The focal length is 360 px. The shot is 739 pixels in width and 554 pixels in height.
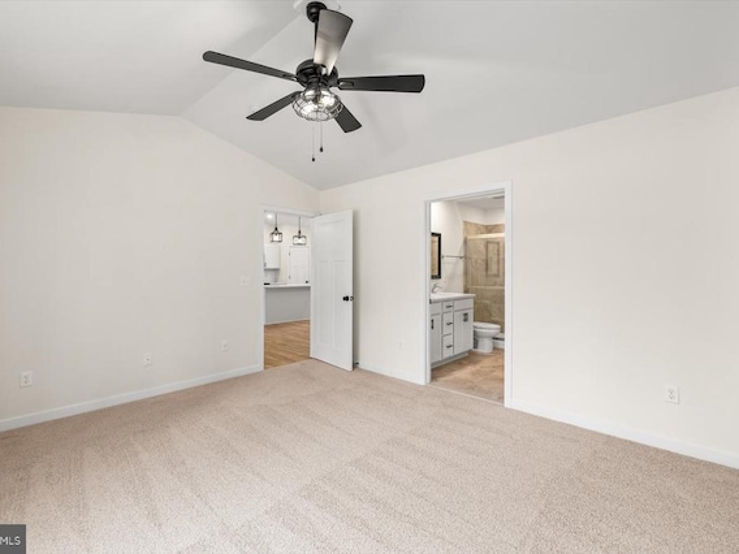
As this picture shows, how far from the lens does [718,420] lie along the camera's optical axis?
2449 mm

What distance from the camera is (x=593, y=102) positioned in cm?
264

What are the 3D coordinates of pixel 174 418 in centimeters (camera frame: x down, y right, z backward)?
(121, -168, -298)

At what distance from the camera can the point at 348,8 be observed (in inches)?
82.9

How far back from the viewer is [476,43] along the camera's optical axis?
7.44 feet

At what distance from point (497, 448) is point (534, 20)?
2710 mm

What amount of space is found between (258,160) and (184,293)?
1.83 meters

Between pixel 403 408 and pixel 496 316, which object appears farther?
pixel 496 316

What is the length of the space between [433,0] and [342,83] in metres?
0.68

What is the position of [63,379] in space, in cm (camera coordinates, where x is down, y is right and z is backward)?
(90, -270, -300)

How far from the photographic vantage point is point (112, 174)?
325 centimetres

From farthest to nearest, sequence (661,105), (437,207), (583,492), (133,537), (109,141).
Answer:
(437,207), (109,141), (661,105), (583,492), (133,537)

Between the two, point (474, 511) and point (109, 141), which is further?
point (109, 141)

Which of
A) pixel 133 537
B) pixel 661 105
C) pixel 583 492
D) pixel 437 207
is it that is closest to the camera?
pixel 133 537

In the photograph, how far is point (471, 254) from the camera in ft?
20.8

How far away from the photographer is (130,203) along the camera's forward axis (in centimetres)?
337

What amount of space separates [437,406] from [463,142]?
2.47 meters

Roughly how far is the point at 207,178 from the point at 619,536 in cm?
437

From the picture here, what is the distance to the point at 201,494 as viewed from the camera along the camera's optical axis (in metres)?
1.96

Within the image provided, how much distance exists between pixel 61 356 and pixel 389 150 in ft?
11.8

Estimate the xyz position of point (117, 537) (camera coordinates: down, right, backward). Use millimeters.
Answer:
(1235, -1194, -1630)

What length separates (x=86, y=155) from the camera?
3099 millimetres

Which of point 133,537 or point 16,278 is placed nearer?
point 133,537
